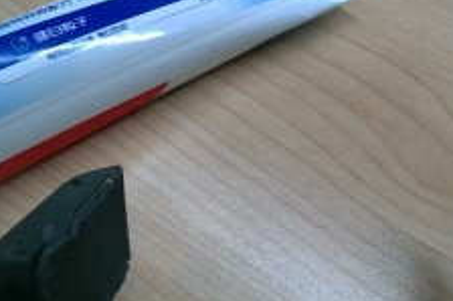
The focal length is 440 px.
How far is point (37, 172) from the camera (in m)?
0.133
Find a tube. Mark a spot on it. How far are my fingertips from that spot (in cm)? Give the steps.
Where the fingertips would meet: at (294, 188), depth ≈ 11.2 cm
Tube: at (53, 63), depth ≈ 11.7 cm
Ahead = object depth - fingertip depth = 11.7 - 11.2 = 0.5 cm
Right of the fingertips ≈ -6.4 cm
Down from the fingertips ≈ -3.3 cm
Total distance = √(ahead² + right² + down²) = √(0.5² + (-6.4)² + (-3.3)²) = 7.2 cm
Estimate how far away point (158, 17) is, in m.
0.131
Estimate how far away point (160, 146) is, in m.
0.137
